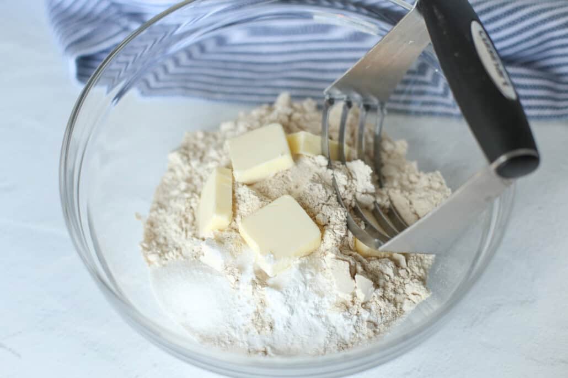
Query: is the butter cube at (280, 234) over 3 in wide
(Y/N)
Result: N
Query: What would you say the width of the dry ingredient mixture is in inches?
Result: Approximately 5.6 in
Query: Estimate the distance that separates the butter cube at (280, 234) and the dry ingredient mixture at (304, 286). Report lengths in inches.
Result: Approximately 1.1 in
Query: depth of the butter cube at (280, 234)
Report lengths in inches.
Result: Approximately 16.5 in
